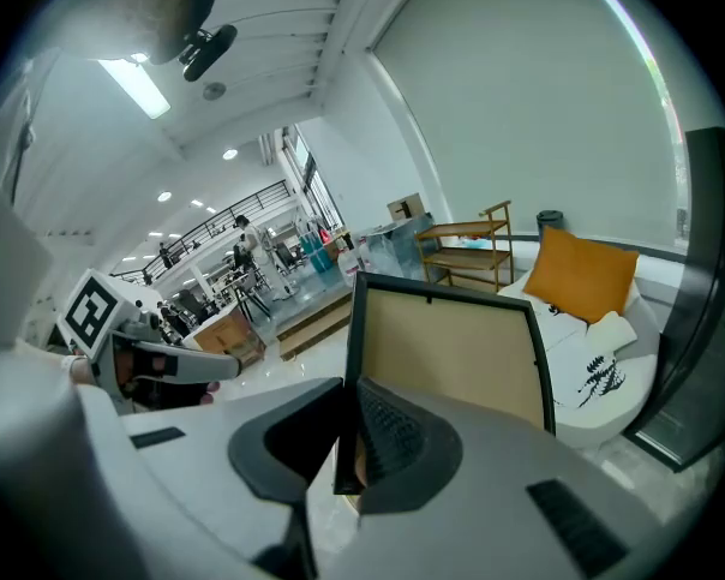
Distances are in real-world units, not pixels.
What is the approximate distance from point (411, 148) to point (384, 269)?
1.167 m

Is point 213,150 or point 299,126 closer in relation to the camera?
point 213,150

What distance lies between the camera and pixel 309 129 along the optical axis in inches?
96.49

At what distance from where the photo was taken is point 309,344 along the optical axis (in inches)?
74.47

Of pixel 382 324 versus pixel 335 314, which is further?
pixel 335 314

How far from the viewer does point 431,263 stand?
1447mm

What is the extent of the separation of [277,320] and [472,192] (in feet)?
8.838

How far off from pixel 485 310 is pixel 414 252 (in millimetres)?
1478

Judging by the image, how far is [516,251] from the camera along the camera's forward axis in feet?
3.626

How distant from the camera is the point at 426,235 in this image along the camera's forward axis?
1.337 m

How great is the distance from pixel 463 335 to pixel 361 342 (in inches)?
3.18

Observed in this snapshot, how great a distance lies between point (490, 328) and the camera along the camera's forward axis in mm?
133

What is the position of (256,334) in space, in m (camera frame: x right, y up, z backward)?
(-1.443, -0.605, -2.211)

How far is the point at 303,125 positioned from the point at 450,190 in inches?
117.51

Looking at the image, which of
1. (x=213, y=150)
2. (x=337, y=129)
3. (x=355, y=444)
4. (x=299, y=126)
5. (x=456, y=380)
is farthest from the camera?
(x=299, y=126)

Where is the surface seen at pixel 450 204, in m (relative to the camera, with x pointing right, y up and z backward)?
(0.839, 0.809, -1.538)

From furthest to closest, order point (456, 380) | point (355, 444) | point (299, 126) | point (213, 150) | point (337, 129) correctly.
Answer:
1. point (299, 126)
2. point (337, 129)
3. point (213, 150)
4. point (456, 380)
5. point (355, 444)

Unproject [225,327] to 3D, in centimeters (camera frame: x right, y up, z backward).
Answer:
(-156.4, -42.4, -174.2)

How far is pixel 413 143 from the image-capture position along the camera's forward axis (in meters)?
1.331

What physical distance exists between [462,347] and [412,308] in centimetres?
5.0

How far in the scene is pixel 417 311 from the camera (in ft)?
0.437

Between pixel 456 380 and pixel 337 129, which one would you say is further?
pixel 337 129

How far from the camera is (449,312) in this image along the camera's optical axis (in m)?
0.135
